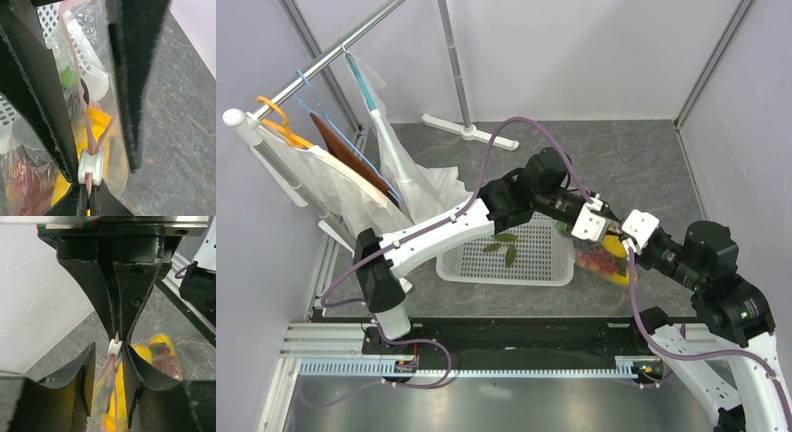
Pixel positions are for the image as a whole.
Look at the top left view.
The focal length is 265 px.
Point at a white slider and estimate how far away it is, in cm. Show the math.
Position in the image: (91, 166)
Edge pixels: (79, 166), (102, 168)
Size in the image = √((102 - 79)² + (168 - 166)²) = 23 px
Actual size ≈ 1.1 cm
Depth = focal length × actual size / size in the image = 265 × 1.1 / 23 = 12.7 cm
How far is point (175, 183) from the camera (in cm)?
54.7
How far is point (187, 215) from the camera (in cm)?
53.9
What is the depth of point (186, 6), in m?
0.674
